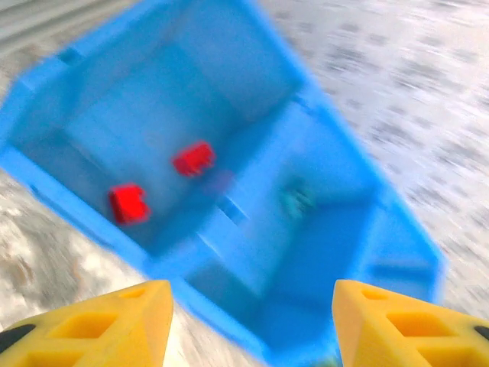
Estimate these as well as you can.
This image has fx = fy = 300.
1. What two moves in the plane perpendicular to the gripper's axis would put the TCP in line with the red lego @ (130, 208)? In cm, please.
In the end effector's frame, pointing the fingers straight at the red lego @ (130, 208) calls for a shift of 10.6 centimetres to the left and 6.0 centimetres down.
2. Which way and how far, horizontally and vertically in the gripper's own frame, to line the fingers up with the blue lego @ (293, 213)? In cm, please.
To line the gripper up with the blue lego @ (293, 213) in its own frame, it should move 5.5 centimetres to the right and 13.8 centimetres down.
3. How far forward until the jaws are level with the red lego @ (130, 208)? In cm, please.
About 15.7 centimetres along the axis.
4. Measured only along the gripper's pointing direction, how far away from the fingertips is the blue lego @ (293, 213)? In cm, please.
Still 27.8 centimetres.
